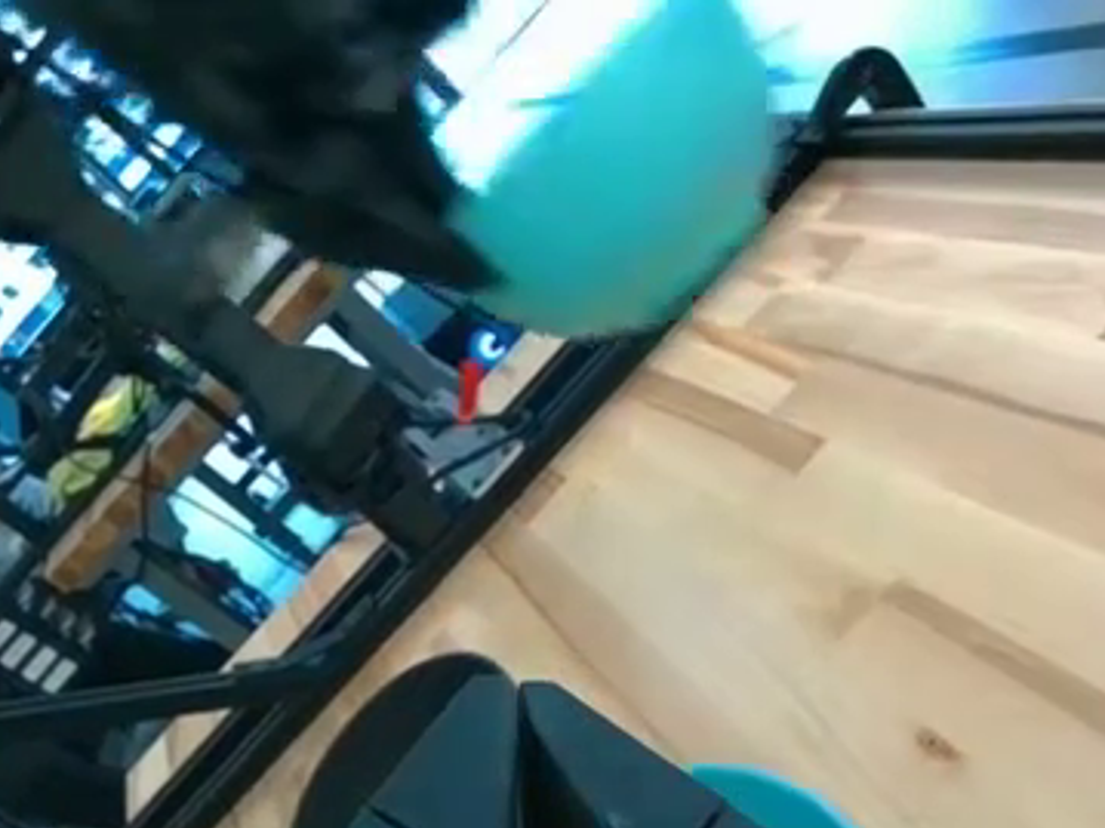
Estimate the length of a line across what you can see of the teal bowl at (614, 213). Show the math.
Real span: about 12.0 cm
Edge pixels: (511, 319), (758, 61)
Apparent span = sqrt((758 - 511)^2 + (319 - 61)^2) = 357 px
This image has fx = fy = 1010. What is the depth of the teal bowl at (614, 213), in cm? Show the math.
Depth = focal length * real span / apparent span = 1010 * 12.0 / 357 = 33.9 cm
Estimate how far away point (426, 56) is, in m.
0.37
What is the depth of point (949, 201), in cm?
55.1
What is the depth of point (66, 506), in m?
1.82
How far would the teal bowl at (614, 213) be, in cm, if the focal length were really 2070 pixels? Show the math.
Depth = focal length * real span / apparent span = 2070 * 12.0 / 357 = 69.6 cm
